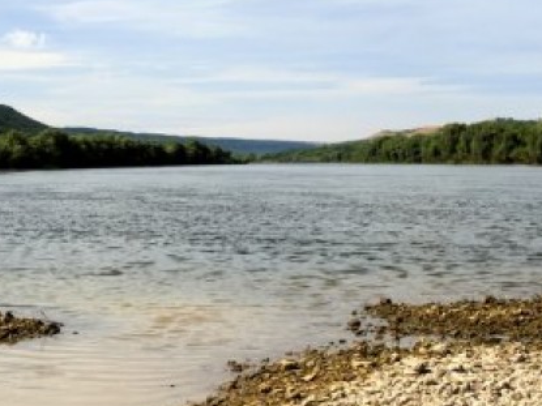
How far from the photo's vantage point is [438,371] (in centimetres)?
1868

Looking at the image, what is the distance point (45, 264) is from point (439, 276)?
2044 cm

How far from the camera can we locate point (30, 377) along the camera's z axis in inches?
828

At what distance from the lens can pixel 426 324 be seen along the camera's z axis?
27.5 meters

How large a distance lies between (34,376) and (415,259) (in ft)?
97.5

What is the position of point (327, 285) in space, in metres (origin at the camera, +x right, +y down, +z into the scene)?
(2.45, 3.60, 37.70)

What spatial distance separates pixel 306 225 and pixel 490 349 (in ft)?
163

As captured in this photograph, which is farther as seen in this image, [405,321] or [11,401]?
[405,321]

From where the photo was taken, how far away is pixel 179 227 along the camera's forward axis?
68.7 meters

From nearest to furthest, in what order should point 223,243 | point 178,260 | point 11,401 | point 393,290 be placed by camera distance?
point 11,401 → point 393,290 → point 178,260 → point 223,243

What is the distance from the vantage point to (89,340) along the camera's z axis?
84.5 feet

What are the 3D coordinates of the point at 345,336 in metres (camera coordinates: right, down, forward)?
(2.26, 4.06, 26.26)

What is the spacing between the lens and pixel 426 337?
84.4 feet

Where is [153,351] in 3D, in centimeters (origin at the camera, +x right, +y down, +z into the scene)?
(-332, 421, 2418)

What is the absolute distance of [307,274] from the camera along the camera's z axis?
135ft

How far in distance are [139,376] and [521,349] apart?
9.71 m

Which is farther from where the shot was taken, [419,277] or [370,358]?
[419,277]

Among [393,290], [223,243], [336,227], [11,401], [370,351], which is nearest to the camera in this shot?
[11,401]

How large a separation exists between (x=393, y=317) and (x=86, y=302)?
11.9 meters

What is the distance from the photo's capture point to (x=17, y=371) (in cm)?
2172

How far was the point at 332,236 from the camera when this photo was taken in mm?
60776

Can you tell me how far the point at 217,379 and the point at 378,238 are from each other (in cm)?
3947

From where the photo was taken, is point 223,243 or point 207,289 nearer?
point 207,289
